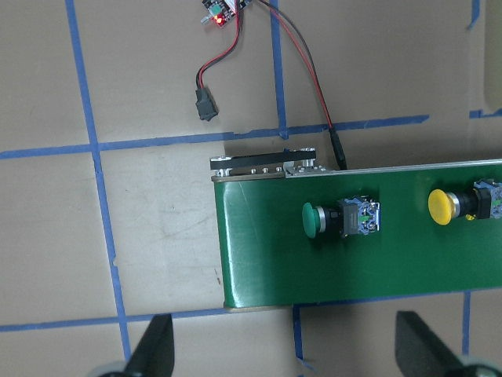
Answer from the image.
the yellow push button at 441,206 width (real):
2.9 cm
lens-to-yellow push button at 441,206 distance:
38.6 cm
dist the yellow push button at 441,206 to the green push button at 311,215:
13.8 cm
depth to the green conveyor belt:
41.2 cm
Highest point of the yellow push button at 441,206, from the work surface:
10.5 cm
